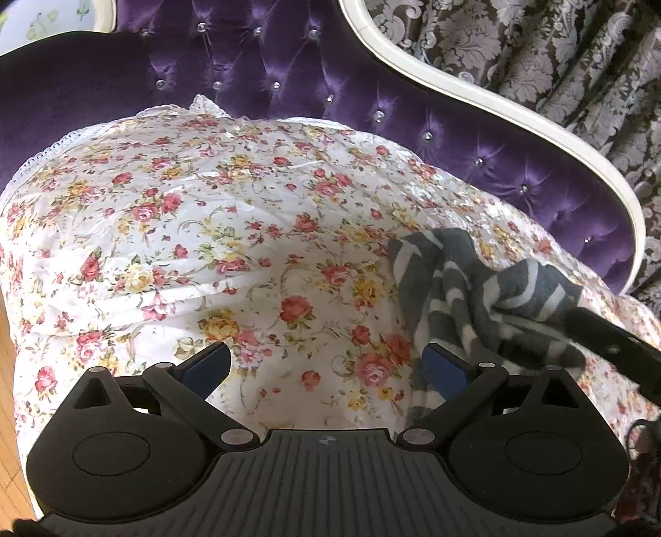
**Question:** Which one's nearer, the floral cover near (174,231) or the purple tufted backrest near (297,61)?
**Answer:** the floral cover

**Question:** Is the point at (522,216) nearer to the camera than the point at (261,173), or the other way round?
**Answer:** the point at (261,173)

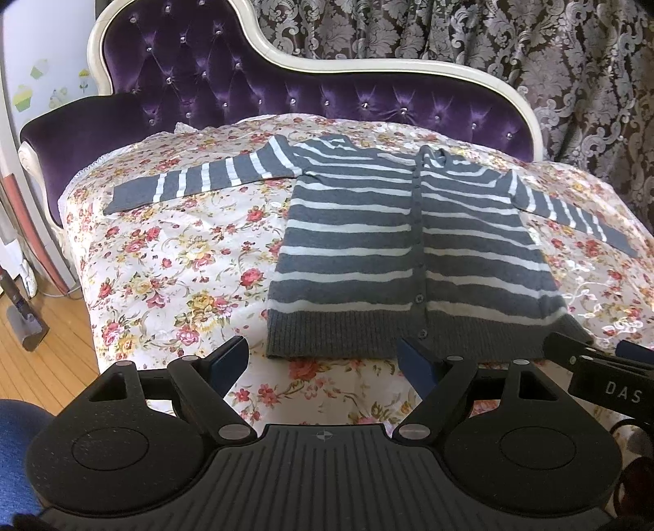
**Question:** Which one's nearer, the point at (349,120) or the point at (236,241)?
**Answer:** the point at (236,241)

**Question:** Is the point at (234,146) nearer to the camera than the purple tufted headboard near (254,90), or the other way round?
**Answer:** the point at (234,146)

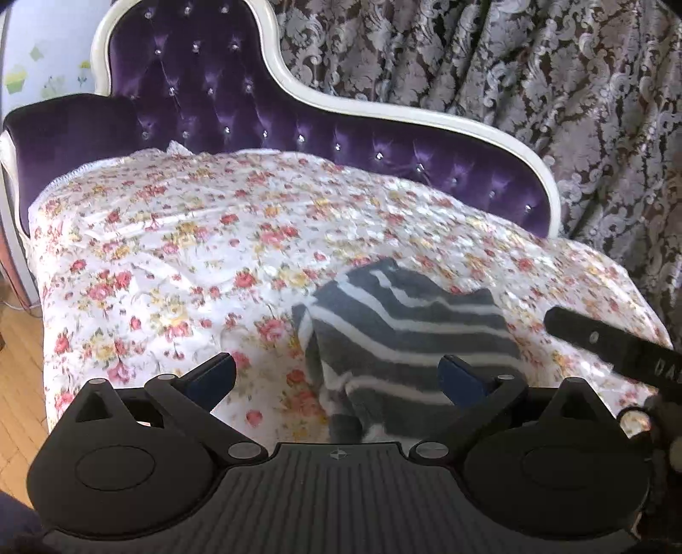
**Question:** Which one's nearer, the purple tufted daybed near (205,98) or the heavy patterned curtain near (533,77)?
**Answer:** the heavy patterned curtain

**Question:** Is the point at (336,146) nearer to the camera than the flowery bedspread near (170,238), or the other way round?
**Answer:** the flowery bedspread near (170,238)

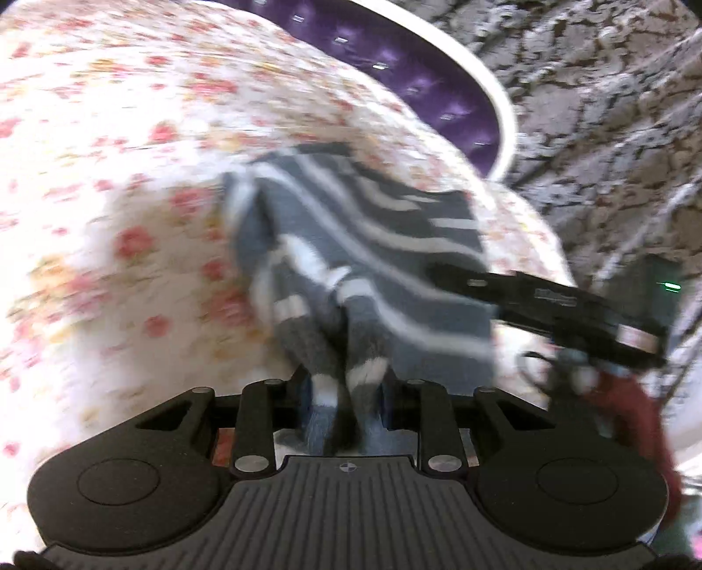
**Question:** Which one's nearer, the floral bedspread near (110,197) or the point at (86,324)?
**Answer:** the point at (86,324)

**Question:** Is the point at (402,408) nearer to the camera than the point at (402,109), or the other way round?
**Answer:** the point at (402,408)

